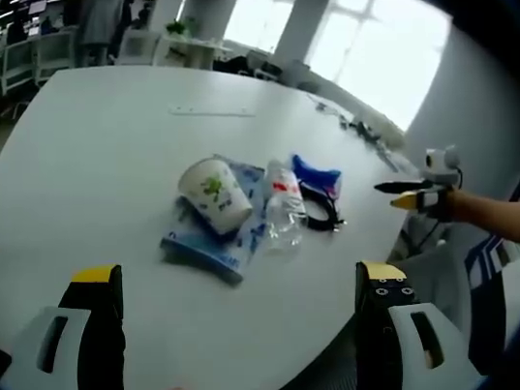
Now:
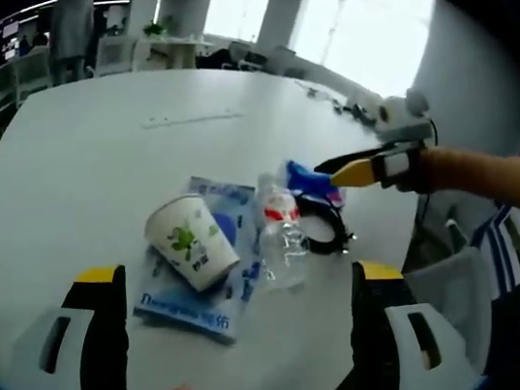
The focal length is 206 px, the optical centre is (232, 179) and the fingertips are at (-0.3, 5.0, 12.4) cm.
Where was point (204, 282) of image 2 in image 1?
[225, 223]
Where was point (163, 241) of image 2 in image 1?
[195, 188]
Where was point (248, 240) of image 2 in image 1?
[257, 207]
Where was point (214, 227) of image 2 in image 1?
[236, 184]
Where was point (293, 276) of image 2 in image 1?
[293, 238]
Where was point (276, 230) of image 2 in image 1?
[281, 203]
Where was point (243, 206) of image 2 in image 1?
[254, 183]
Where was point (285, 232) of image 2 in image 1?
[288, 200]
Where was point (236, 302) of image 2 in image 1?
[245, 250]
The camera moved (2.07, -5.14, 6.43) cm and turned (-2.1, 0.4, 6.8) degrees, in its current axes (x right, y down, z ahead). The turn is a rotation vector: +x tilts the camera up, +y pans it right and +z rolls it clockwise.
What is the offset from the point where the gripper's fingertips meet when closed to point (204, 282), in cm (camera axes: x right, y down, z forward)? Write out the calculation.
Match in image 1: (225, 223)
Lens distortion: too large to triangulate
Estimated depth ≈ 16.6 cm
Right of the camera ≈ -2.5 cm
Down from the camera ≈ 9.1 cm
From the fingertips = (right, down, depth) − fingertips = (-2.5, 9.1, 16.6) − (-0.3, 5.0, 12.4) = (-2.2, 4.1, 4.2) cm
Would closing now pinch that exact spot? no
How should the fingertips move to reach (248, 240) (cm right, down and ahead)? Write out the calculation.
Match in image 1: (257, 207)
Lens distortion: small
Without the rotation = (257, 207) rotated by (2.1, -0.4, -6.8) degrees = (258, 196)
Disparity in y = 196 − 240 = -44 px
Pixels from centre = 196 − 179 = 17 px
Depth = (focal length × move down − pixels from centre × move ahead) ÷ disparity = (206 × (-5.14) − 17 × 6.43) ÷ (-44) = (-1058.84 − 109.31) ÷ (-44) = -1168.15 ÷ (-44) = 26.5 cm
Right of the camera ≈ 2.1 cm
Down from the camera ≈ 8.2 cm
From the fingertips = (right, down, depth) − fingertips = (2.1, 8.2, 26.5) − (-0.3, 5.0, 12.4) = (2.4, 3.2, 14.1) cm
Would closing now pinch that exact spot? no
